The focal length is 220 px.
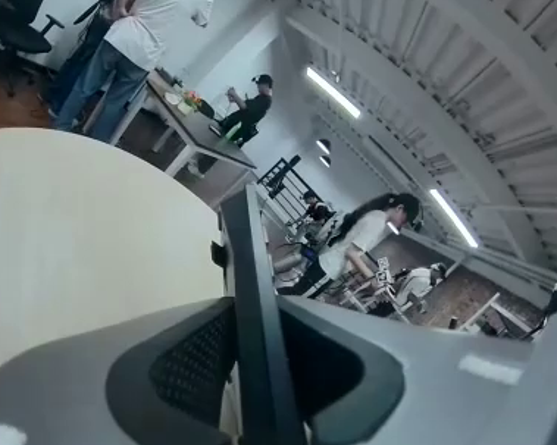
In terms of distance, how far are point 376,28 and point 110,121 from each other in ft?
9.386

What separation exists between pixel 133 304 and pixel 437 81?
3.047 m

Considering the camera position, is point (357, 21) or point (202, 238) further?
point (357, 21)

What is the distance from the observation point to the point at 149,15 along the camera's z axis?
2.701 feet

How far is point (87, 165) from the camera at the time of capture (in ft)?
1.420

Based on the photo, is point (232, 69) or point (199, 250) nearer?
point (199, 250)

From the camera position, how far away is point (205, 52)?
2450 millimetres

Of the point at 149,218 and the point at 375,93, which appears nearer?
the point at 149,218

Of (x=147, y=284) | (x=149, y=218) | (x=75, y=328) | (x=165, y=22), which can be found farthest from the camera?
(x=165, y=22)

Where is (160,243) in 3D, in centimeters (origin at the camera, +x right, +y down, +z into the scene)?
(-29.2, 5.7, 51.1)

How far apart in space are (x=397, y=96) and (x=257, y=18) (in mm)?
2184

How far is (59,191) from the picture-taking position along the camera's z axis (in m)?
0.328

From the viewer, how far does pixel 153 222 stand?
535 millimetres

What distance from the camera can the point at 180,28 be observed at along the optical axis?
6.187 feet

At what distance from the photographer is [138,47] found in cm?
91.4

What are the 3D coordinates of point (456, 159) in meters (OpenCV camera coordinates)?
(2.121, -0.680, 2.207)

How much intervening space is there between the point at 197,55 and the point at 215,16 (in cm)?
58.1

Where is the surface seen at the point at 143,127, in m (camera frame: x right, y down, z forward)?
(-1.716, -1.192, 2.343)

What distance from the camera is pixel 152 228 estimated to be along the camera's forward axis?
0.515 meters

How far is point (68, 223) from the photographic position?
0.316 m

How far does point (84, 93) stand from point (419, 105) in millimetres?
3261

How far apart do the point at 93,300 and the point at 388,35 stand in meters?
3.115

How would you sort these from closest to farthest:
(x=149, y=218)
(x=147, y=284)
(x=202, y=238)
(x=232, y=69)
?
(x=147, y=284) < (x=149, y=218) < (x=202, y=238) < (x=232, y=69)
